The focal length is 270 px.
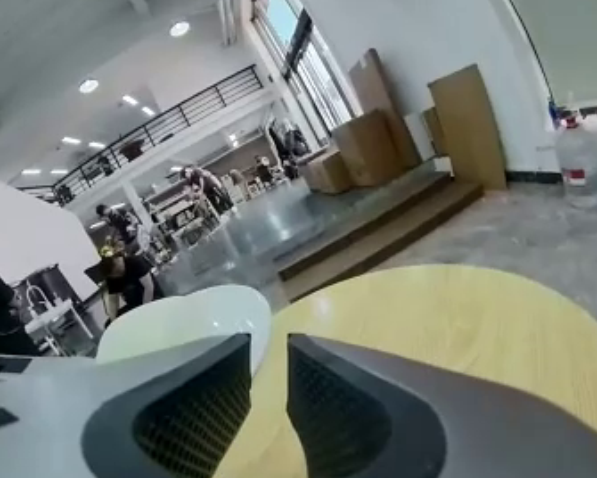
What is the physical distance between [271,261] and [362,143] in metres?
1.436

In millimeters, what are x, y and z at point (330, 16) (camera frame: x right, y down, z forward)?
(448, -2588, 2585)

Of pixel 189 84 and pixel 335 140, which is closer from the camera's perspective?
pixel 335 140

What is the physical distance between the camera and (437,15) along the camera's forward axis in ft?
5.065

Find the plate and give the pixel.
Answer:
[184,325]

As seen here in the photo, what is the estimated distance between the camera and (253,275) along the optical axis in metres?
2.495

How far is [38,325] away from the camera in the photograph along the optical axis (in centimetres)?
188.3

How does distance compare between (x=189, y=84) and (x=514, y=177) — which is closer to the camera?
(x=514, y=177)

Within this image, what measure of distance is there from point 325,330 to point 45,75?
119.22 inches

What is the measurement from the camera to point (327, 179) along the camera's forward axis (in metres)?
3.091

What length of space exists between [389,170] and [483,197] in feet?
3.139

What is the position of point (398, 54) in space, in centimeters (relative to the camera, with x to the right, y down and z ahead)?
(98.5, -169.8, 215.6)

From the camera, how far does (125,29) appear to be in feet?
5.319

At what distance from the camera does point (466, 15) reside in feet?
4.462

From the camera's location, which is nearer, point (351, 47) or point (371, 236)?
point (371, 236)

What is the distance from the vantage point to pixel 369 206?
7.952ft

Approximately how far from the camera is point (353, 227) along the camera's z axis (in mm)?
2257

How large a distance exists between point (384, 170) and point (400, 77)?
945 mm
